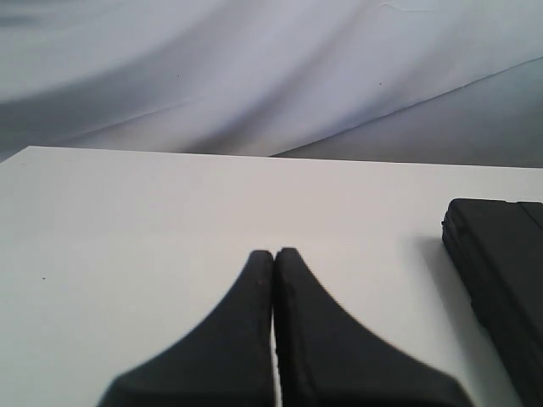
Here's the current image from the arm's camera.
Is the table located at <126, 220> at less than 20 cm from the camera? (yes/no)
No
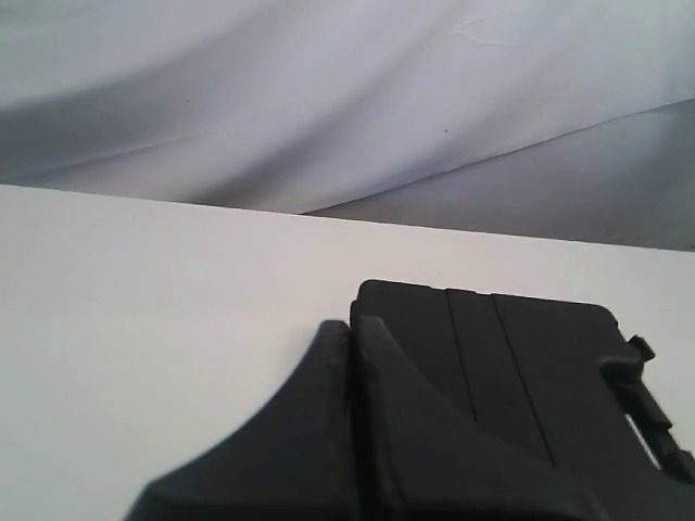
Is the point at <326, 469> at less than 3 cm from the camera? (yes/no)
No
